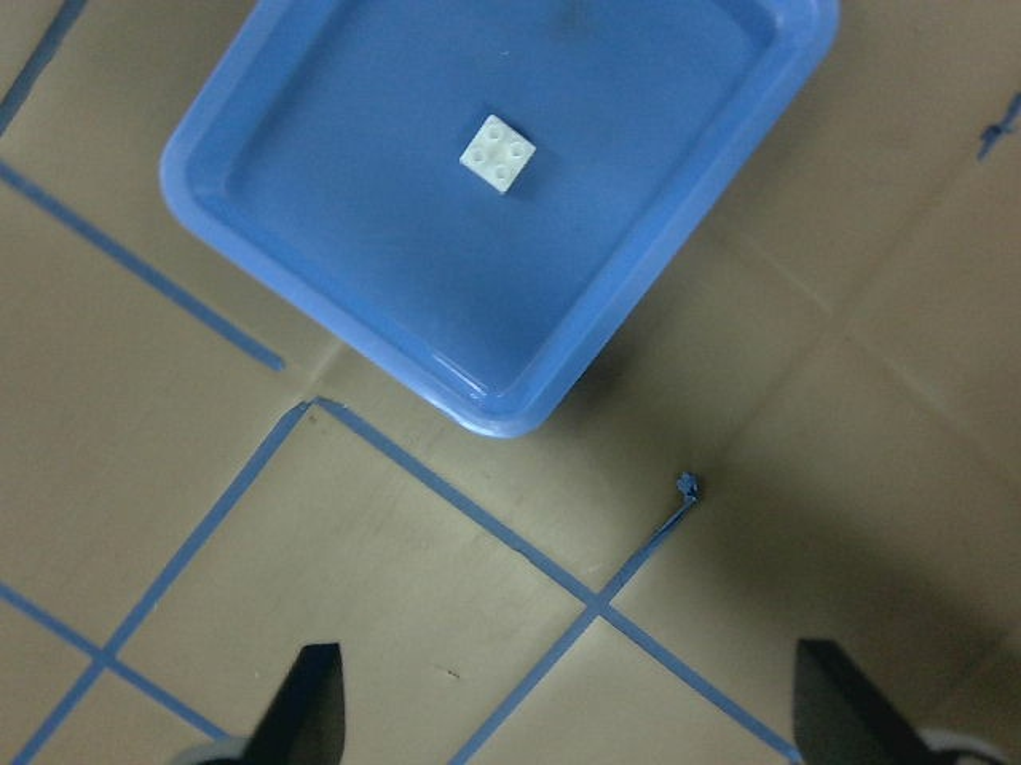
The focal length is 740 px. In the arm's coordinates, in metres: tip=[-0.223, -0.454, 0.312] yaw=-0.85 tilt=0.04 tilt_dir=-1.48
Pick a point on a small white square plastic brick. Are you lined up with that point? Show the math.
Small white square plastic brick: pixel (498, 152)
Going straight down, the gripper lands at: (522, 415)
Gap right in the image ≈ -0.011 m
Gap up in the image ≈ 0.154 m
Image right, in the arm's axes = (cos(yaw), sin(yaw)) = (cos(-0.85), sin(-0.85)) = (0.660, -0.751)
Image up, in the arm's axes = (-sin(yaw), cos(yaw)) = (0.751, 0.660)
Move = gap right * image right + gap up * image up = -0.011 * (0.660, -0.751) + 0.154 * (0.751, 0.660) = (0.108, 0.110) m
Goal = tip + move = (-0.223, -0.454) + (0.108, 0.110) = (-0.115, -0.344) m
Length of the move = sqrt(0.108^2 + 0.110^2) = 0.154 m
Lined up (within 0.02 m)? 0.154 >= 0.02, so no
